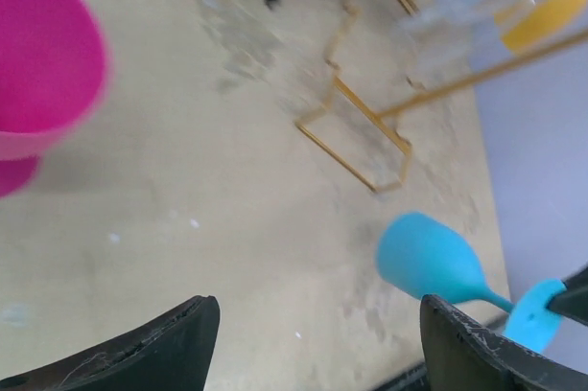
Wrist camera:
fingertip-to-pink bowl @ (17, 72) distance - 216 millimetres
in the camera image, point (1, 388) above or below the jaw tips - below
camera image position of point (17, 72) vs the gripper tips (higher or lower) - higher
